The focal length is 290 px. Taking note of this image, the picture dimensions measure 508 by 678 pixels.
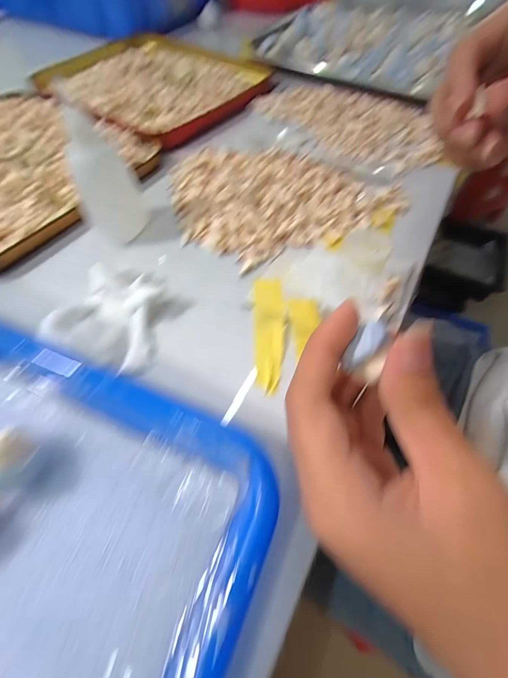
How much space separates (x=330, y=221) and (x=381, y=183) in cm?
7.6

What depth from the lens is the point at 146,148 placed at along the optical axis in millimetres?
287

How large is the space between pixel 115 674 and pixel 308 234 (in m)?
0.257

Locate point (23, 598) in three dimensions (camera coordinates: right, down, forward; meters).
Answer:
(-0.093, 0.105, 0.113)

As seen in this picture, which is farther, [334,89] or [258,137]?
[334,89]

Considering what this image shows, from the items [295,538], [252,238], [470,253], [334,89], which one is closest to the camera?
[295,538]

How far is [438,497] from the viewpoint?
88 millimetres

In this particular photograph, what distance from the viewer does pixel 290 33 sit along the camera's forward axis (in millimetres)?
404

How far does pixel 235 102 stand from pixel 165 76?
14.8cm

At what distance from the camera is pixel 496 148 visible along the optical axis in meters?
0.164

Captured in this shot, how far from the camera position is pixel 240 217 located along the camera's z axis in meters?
0.230

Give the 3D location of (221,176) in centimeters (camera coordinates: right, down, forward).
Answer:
(-2.9, -14.1, 25.8)

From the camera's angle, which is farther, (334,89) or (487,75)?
(334,89)

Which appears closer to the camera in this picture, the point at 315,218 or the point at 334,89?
the point at 315,218

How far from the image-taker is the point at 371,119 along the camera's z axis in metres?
0.315

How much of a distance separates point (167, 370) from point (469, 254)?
1343 millimetres

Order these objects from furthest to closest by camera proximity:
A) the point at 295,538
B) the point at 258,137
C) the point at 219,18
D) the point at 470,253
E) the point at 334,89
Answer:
1. the point at 470,253
2. the point at 219,18
3. the point at 334,89
4. the point at 258,137
5. the point at 295,538

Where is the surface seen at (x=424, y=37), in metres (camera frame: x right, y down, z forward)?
(0.213, -0.375, 0.380)

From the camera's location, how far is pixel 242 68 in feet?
1.253

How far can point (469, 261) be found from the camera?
1152 mm

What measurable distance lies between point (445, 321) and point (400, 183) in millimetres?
968

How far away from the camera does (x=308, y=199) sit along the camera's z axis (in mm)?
253

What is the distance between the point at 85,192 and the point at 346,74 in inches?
13.46
